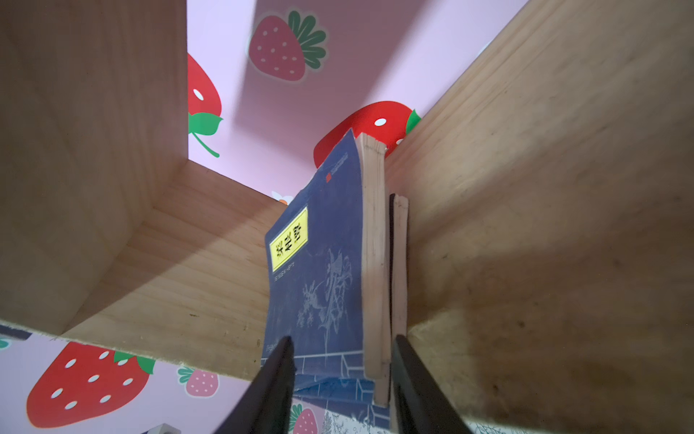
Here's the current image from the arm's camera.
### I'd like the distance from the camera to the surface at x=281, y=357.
Estimated at 3.2 in.

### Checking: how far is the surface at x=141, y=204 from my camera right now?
Around 9.7 in.

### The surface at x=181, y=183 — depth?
Approximately 11.9 in.

